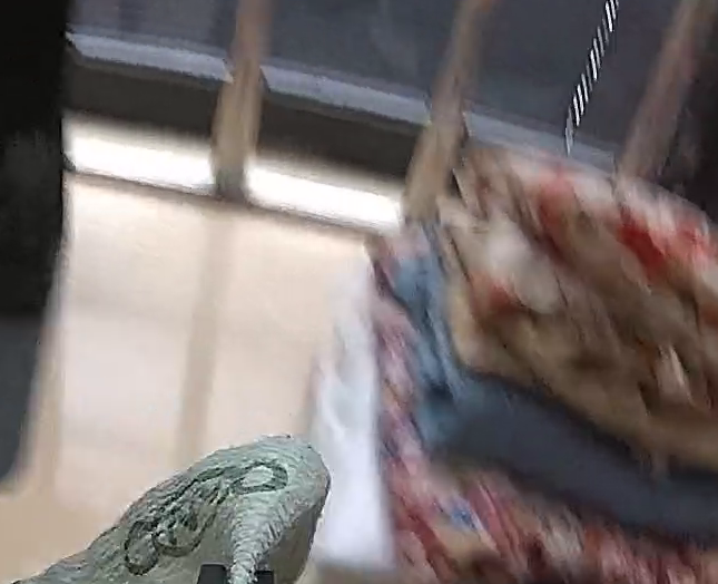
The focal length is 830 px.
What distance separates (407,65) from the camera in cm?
54.4

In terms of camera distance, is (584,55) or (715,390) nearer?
(715,390)

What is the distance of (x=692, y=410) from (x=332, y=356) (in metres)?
0.171

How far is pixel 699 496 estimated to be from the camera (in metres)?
0.269

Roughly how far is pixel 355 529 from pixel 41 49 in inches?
10.51

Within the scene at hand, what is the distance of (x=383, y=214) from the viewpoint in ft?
1.888

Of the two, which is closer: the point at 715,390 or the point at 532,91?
the point at 715,390

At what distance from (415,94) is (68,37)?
10.18 inches

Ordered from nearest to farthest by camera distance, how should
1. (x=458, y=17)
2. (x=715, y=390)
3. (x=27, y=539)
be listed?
(x=715, y=390) < (x=27, y=539) < (x=458, y=17)

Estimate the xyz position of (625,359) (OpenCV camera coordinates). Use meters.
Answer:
(0.084, 0.020, 0.254)

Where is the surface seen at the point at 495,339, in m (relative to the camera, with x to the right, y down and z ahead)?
(0.045, 0.015, 0.272)

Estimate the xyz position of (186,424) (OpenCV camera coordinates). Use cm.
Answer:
(-8.0, 6.1, 38.0)

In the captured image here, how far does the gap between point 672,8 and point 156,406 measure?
0.441 m

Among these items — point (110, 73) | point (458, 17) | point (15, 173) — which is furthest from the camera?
point (110, 73)

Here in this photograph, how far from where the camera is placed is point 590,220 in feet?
0.840

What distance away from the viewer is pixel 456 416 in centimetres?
27.3

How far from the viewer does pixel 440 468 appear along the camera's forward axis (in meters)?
0.273

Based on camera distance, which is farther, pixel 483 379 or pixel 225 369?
pixel 225 369

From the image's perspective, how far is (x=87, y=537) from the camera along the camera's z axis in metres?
0.312

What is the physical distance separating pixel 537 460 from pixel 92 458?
19.6 centimetres

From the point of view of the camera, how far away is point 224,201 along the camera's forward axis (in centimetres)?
55.7

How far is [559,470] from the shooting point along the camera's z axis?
259mm

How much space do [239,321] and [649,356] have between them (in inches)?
10.04
